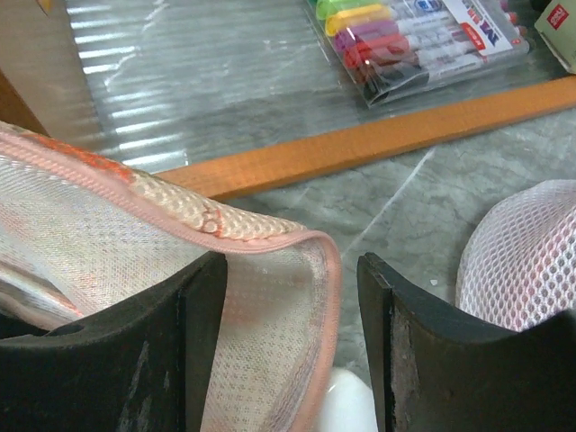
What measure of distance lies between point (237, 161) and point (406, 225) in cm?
10.6

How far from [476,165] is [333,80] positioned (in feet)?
0.36

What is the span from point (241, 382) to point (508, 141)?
0.24 m

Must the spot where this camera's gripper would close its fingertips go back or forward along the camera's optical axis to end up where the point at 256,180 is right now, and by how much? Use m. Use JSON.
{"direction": "forward", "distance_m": 0.043}

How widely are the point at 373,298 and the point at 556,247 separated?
9.4 centimetres

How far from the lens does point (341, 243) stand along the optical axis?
21.6 centimetres

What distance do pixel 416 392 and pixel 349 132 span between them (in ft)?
0.53

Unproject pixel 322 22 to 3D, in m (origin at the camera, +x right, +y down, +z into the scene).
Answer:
(0.022, -0.120, 0.238)

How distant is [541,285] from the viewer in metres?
0.15

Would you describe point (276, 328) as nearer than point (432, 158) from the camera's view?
Yes

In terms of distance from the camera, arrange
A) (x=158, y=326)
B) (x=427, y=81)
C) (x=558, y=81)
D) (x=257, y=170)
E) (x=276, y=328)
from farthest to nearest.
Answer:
1. (x=558, y=81)
2. (x=427, y=81)
3. (x=257, y=170)
4. (x=276, y=328)
5. (x=158, y=326)

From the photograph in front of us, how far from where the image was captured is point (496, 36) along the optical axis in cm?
24.7

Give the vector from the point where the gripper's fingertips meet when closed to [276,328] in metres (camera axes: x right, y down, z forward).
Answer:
(-0.006, 0.024, -0.002)

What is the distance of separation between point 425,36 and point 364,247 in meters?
0.14

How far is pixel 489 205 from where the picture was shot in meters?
0.24

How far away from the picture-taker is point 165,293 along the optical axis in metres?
0.10

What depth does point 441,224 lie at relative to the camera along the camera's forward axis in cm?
23.2

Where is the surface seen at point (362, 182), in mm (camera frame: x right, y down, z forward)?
(44, -20, 231)

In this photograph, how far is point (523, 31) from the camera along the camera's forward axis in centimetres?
26.1

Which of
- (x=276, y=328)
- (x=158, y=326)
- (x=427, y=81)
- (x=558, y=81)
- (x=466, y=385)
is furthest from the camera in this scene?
(x=558, y=81)

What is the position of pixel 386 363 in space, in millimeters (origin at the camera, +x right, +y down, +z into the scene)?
(25, 37, 96)

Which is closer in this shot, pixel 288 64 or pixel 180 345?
pixel 180 345

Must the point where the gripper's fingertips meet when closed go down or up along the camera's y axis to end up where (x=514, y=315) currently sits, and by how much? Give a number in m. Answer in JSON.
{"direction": "down", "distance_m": 0.024}

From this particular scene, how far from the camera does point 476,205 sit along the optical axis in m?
0.24

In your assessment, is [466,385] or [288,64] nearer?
[466,385]

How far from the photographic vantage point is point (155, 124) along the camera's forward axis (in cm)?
21.8

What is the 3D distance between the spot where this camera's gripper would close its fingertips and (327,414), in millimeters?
61
